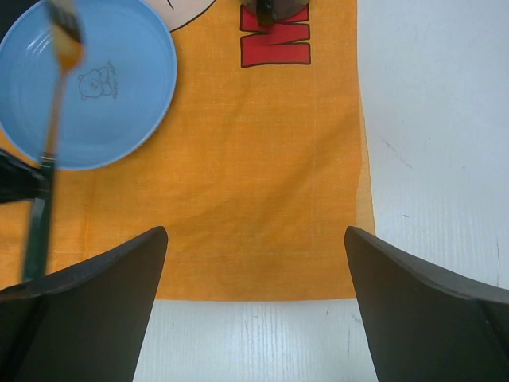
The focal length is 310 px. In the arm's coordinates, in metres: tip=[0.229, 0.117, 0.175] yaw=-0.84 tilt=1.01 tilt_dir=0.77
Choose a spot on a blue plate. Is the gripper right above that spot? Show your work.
Blue plate: at (119, 93)
Spot straight below the gripper: (266, 232)
Offset right in the image: about -0.158 m
Offset up in the image: about 0.150 m
Image right, in the arm's axes = (cos(yaw), sin(yaw)) = (cos(-0.84), sin(-0.84)) = (0.667, -0.745)
Image up, in the arm's axes = (-sin(yaw), cos(yaw)) = (0.745, 0.667)
Move = offset right * image right + offset up * image up = -0.158 * (0.667, -0.745) + 0.150 * (0.745, 0.667) = (0.006, 0.218) m
Goal = tip + move = (0.229, 0.117) + (0.006, 0.218) = (0.235, 0.335) m
Distance to move = sqrt(0.006^2 + 0.218^2) = 0.218 m
Lined up (within 0.02 m)? 0.218 >= 0.02, so no
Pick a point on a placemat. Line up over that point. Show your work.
Placemat: at (251, 171)
Spot straight below the gripper: (266, 232)
Offset right in the image: about -0.015 m
Offset up in the image: about 0.062 m
Image right, in the arm's axes = (cos(yaw), sin(yaw)) = (cos(-0.84), sin(-0.84)) = (0.667, -0.745)
Image up, in the arm's axes = (-sin(yaw), cos(yaw)) = (0.745, 0.667)
Move = offset right * image right + offset up * image up = -0.015 * (0.667, -0.745) + 0.062 * (0.745, 0.667) = (0.036, 0.053) m
Goal = tip + move = (0.229, 0.117) + (0.036, 0.053) = (0.265, 0.170) m
Distance to move = sqrt(0.036^2 + 0.053^2) = 0.064 m
Lined up before the move (within 0.02 m)? 0.064 >= 0.02, so no
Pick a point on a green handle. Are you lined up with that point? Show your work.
Green handle: at (37, 240)
Spot straight below the gripper: (266, 232)
Offset right in the image: about -0.135 m
Offset up in the image: about -0.005 m
Image right, in the arm's axes = (cos(yaw), sin(yaw)) = (cos(-0.84), sin(-0.84)) = (0.667, -0.745)
Image up, in the arm's axes = (-sin(yaw), cos(yaw)) = (0.745, 0.667)
Move = offset right * image right + offset up * image up = -0.135 * (0.667, -0.745) + (-0.005) * (0.745, 0.667) = (-0.094, 0.097) m
Goal = tip + move = (0.229, 0.117) + (-0.094, 0.097) = (0.135, 0.214) m
Distance to move = sqrt((-0.094)^2 + 0.097^2) = 0.135 m
Lined up (within 0.02 m)? 0.135 >= 0.02, so no
